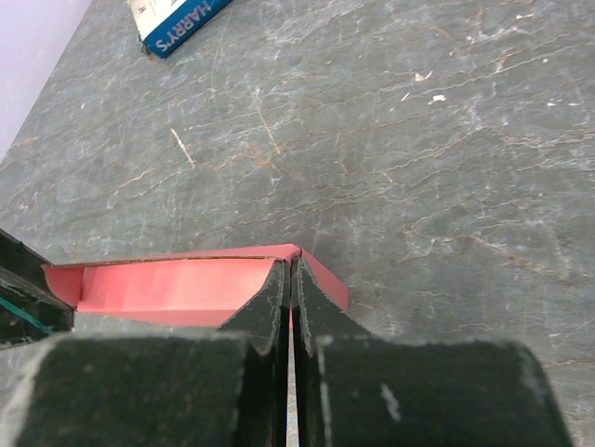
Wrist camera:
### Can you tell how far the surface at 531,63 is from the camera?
22.4 cm

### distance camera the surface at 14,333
13.8 cm

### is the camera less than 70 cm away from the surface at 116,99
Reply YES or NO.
YES

